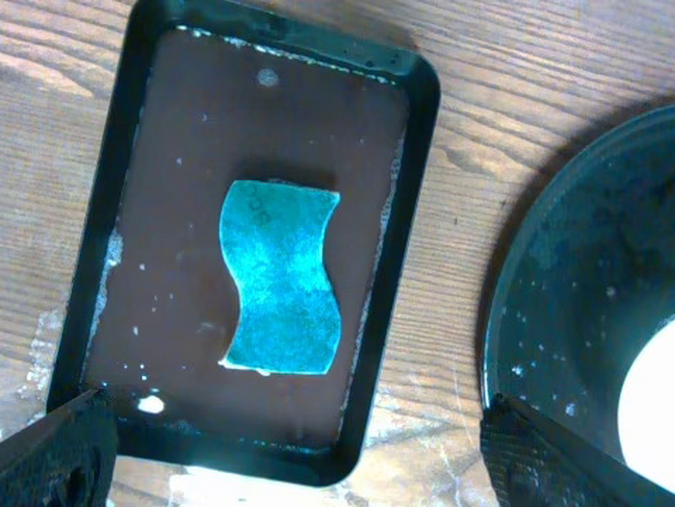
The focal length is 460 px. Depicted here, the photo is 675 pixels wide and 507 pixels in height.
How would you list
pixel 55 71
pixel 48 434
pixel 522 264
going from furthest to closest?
1. pixel 522 264
2. pixel 55 71
3. pixel 48 434

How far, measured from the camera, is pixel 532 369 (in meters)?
0.34

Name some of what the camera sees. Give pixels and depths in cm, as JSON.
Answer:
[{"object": "blue sponge", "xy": [280, 276], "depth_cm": 29.2}, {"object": "brown tray", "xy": [184, 155], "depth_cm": 29.0}]

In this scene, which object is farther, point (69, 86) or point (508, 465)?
point (69, 86)

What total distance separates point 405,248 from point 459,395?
121 millimetres

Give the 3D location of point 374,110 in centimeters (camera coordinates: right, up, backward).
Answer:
(2.5, 9.7, -31.5)

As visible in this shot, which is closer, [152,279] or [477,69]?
[152,279]

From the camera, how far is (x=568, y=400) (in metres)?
0.35

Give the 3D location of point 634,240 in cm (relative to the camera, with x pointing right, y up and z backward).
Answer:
(21.8, 1.0, -35.3)

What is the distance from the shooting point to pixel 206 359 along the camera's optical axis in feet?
0.97

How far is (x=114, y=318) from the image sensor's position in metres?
0.28

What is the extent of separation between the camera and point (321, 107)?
1.008ft

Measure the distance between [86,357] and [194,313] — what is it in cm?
7.4

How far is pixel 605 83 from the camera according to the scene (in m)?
0.35

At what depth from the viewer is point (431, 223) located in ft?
1.08

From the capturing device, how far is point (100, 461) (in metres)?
0.09

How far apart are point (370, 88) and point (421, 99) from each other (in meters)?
0.04

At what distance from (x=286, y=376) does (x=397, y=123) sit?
0.19 meters
